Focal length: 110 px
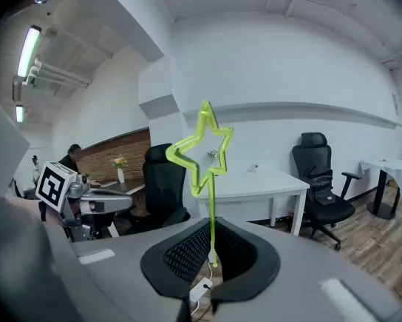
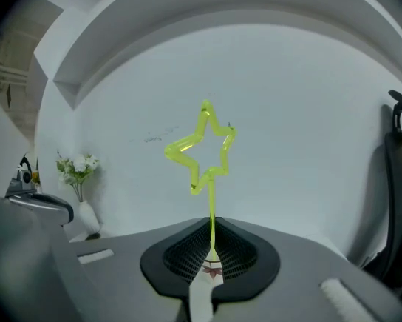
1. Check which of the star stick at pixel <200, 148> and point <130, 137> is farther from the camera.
point <130, 137>
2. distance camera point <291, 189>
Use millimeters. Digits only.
183
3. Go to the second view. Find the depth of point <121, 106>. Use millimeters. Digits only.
274
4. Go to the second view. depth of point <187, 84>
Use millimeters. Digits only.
220
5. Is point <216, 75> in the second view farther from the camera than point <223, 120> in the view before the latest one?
nope
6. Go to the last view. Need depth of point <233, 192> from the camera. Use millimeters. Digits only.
216
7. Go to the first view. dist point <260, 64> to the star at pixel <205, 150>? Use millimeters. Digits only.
1149
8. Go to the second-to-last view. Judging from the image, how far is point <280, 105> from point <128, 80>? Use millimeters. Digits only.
1994
